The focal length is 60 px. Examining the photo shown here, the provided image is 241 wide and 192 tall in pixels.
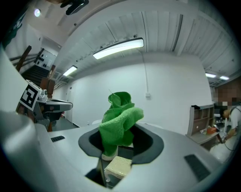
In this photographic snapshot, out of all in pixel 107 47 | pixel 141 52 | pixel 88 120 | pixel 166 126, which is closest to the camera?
pixel 166 126

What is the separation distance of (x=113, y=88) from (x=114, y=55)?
3.436 ft

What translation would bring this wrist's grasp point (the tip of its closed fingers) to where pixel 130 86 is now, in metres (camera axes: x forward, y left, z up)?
(1.184, -0.237, 0.244)

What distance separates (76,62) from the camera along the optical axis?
5.668 feet

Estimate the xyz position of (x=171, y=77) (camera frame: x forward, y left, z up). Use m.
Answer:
(0.964, -1.108, 0.376)

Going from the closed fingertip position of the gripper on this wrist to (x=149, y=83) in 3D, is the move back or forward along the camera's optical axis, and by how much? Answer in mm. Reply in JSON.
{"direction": "forward", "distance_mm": 1032}

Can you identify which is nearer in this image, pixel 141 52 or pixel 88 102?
pixel 141 52

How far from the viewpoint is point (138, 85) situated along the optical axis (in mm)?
1224

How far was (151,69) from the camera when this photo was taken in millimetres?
1168

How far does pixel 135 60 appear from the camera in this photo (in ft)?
4.472

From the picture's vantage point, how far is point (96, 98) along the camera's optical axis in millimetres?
1626

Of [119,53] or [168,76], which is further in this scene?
[119,53]

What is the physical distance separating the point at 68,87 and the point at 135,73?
3818 mm

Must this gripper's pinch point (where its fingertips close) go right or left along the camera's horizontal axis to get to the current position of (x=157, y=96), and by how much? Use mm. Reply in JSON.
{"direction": "right", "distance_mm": 758}

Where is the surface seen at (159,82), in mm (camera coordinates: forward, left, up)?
(1055, -836, 272)

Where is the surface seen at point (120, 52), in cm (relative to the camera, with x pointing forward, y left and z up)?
(141.1, -0.7, 123.4)

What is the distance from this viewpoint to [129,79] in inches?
52.33

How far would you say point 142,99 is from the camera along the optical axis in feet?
3.744

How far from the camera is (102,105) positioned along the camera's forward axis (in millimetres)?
1500

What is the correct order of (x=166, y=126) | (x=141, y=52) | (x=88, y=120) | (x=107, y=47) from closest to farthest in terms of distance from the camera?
(x=166, y=126)
(x=107, y=47)
(x=141, y=52)
(x=88, y=120)

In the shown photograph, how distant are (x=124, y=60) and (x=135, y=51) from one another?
15.70 inches

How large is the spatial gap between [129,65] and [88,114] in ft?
6.350

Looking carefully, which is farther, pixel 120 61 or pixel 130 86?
pixel 120 61

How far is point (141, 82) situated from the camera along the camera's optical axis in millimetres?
1210

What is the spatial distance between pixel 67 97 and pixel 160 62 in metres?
4.412

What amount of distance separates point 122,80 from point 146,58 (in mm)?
868

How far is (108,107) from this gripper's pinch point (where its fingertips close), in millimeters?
1376
